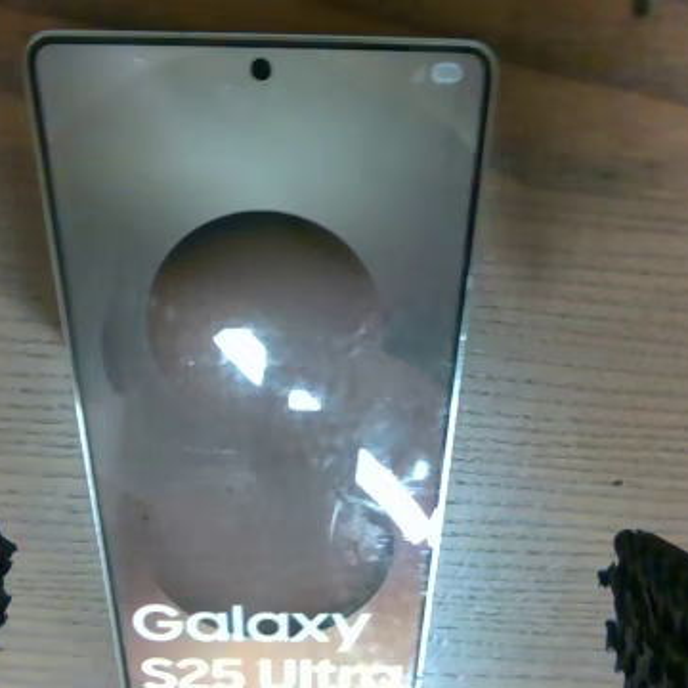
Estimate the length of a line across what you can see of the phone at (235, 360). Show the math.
Actual size ≈ 7.6 cm
Edge pixels: (73, 360), (459, 360)
Size in pixels = 459 − 73 = 386 px
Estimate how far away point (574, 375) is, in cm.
13.7
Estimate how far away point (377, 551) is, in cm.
14.3
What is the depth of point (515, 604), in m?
0.164
